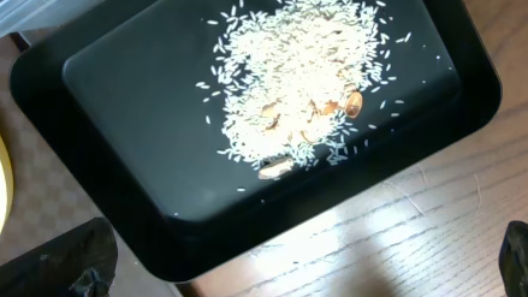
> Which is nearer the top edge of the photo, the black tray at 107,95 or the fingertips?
the black tray at 107,95
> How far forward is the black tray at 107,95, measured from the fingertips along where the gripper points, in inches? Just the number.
7.4
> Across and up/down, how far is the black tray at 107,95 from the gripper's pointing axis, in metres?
0.143 to the left and 0.035 down
